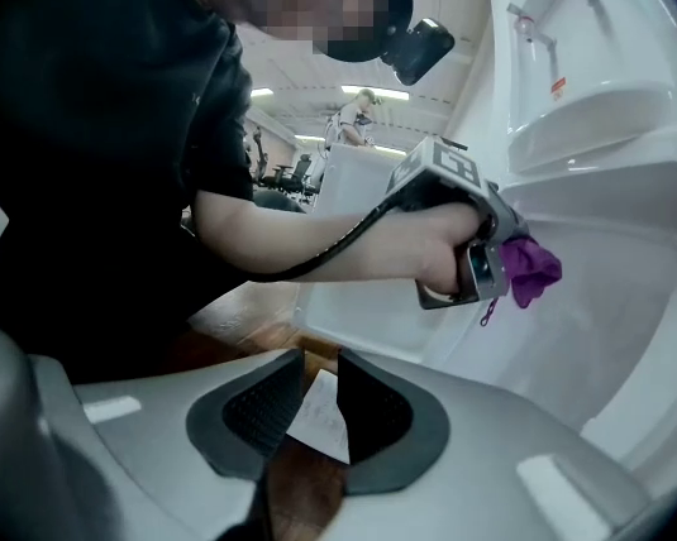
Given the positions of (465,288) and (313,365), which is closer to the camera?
(465,288)

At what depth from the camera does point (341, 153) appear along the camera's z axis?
261mm

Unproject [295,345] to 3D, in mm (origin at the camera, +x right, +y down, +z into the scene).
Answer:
(-87, 157, 374)

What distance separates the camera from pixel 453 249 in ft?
0.508

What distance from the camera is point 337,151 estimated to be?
0.260 meters

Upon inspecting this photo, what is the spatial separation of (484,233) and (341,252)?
5.07 inches

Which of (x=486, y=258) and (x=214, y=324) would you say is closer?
(x=486, y=258)

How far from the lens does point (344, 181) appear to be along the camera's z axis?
0.918 ft

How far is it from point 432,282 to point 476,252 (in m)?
0.049

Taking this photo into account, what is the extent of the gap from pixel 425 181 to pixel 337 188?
0.167 m

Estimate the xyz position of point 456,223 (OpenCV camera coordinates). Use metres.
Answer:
(0.100, -0.039, 0.145)

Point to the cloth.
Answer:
[535,272]

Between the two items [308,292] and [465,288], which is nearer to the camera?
[465,288]

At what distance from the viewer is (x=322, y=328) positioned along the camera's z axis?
37.0cm

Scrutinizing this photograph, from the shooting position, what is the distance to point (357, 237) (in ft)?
0.483

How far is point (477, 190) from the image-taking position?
0.135 metres

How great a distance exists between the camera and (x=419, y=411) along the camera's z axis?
0.174 feet

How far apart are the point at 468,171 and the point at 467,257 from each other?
80 millimetres
